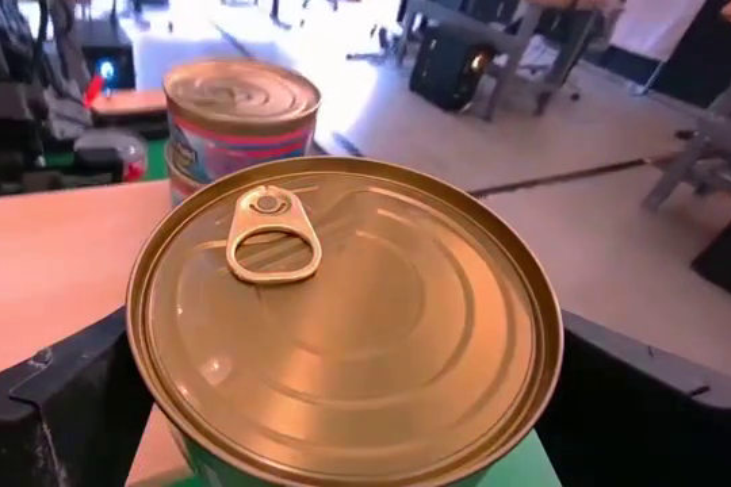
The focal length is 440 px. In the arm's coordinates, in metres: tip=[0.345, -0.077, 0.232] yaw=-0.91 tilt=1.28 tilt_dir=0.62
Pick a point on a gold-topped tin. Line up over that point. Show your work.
Gold-topped tin: pixel (341, 318)
Spot straight below the gripper: (343, 319)
Gap right in the picture ≈ -0.004 m
Gap up in the picture ≈ -0.016 m
Picture right, in the arm's axes = (cos(yaw), sin(yaw)) = (cos(-0.91), sin(-0.91)) = (0.614, -0.790)
Picture up, in the arm's axes = (-sin(yaw), cos(yaw)) = (0.790, 0.614)
Move = gap right · picture right + gap up · picture up = -0.004 · (0.614, -0.790) + (-0.016) · (0.790, 0.614) = (-0.015, -0.007) m
Target = tip + move = (0.345, -0.077) + (-0.015, -0.007) = (0.330, -0.084) m
Length of the move = √((-0.015)² + (-0.007)²) = 0.017 m
Lined up before the move (within 0.02 m)? 0.017 < 0.02, so yes
